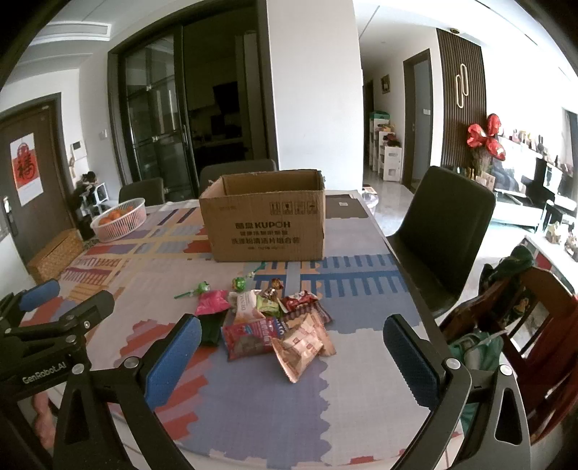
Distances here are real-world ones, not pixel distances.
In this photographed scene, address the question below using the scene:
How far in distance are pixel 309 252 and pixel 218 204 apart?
7.75 inches

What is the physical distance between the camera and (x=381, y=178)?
11.497 feet

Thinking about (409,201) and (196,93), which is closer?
(196,93)

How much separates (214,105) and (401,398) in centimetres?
200.4

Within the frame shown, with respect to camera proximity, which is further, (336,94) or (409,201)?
(409,201)

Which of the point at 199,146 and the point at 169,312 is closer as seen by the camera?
the point at 169,312

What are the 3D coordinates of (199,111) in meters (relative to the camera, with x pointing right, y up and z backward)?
(-0.766, 1.129, -1.464)

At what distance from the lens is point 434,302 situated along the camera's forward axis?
0.59 m

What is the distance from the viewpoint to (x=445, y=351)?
9.37 inches

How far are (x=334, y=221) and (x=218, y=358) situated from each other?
456 mm

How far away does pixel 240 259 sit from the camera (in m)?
0.46

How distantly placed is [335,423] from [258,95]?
178.0 cm

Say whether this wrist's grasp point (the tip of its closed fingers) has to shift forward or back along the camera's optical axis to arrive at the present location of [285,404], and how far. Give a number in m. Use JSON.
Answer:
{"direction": "forward", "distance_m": 0.086}

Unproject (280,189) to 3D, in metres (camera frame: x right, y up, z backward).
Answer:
(-0.028, 0.140, -0.509)

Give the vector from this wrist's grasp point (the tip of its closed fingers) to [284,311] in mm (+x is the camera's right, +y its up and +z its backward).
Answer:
(-12, -58, -197)

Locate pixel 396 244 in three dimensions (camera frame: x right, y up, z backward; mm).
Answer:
(439, 18, -866)

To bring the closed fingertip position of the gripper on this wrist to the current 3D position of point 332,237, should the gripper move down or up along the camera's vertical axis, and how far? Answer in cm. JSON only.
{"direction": "up", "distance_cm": 6.5}

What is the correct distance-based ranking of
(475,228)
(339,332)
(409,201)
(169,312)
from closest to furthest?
1. (339,332)
2. (169,312)
3. (475,228)
4. (409,201)

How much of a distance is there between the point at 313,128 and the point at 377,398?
151.4 centimetres

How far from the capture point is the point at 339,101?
4.031 ft

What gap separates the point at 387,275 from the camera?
0.40m

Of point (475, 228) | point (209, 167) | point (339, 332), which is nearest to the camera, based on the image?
point (339, 332)

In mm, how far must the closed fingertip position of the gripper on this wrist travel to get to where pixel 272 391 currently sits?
172

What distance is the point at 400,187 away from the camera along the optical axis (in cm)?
315.6

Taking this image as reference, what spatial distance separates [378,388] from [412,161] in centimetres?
375.3

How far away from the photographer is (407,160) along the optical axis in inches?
121.10

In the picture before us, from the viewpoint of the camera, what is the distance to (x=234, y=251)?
445 millimetres
